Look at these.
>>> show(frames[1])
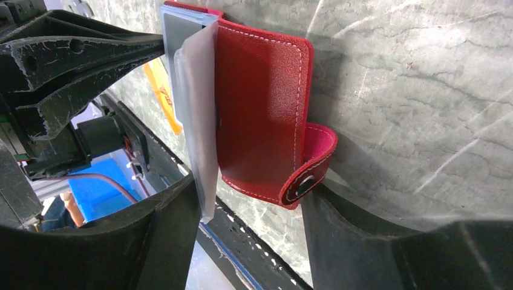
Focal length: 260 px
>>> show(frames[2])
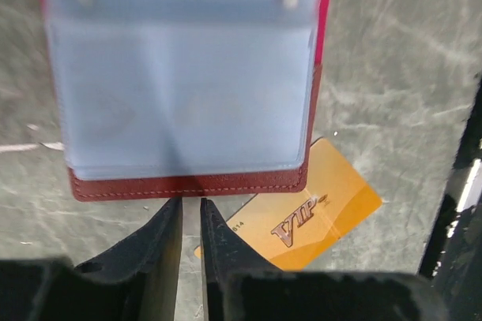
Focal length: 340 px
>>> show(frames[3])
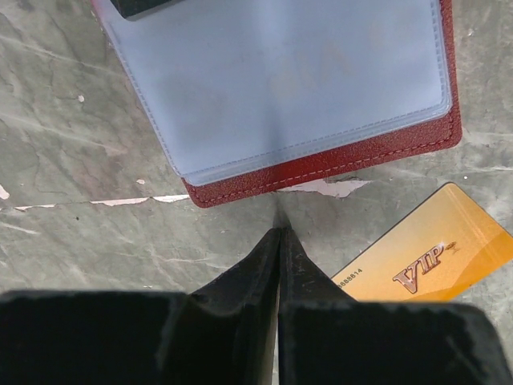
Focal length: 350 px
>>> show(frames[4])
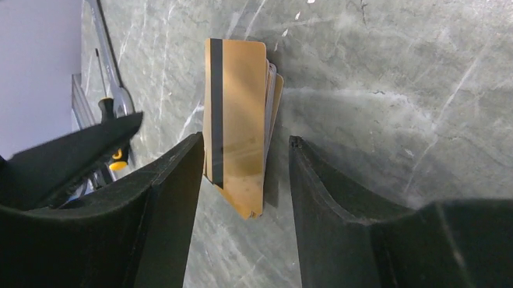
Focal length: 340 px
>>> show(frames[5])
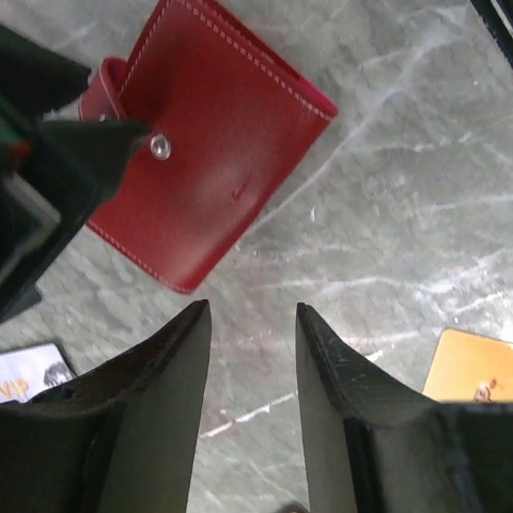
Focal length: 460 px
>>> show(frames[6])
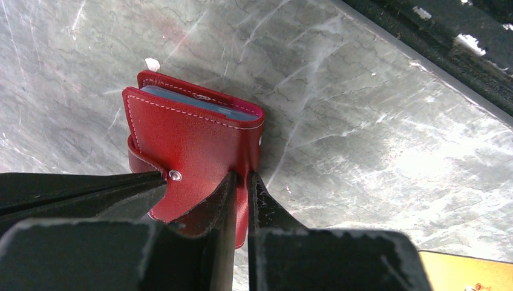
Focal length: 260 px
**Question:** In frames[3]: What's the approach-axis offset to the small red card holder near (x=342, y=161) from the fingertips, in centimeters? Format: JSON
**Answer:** {"result_cm": 1.1}

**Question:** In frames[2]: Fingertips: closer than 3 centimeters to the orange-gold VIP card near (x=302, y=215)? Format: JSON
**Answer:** {"result": false}

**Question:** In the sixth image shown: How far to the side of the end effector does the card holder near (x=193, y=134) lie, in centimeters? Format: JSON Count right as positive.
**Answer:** {"right_cm": -2.5}

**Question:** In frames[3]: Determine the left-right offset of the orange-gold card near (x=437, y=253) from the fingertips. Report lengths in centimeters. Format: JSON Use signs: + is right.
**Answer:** {"right_cm": 7.0}

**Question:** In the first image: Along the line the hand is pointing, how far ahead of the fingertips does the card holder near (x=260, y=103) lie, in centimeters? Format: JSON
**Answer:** {"result_cm": 1.3}

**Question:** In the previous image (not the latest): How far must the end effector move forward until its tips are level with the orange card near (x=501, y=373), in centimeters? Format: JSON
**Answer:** {"result_cm": 0.6}

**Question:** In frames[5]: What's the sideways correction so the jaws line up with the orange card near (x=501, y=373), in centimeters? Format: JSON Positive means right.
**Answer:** {"right_cm": 10.4}

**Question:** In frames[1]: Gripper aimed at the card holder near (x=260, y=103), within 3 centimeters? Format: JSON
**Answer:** {"result": false}

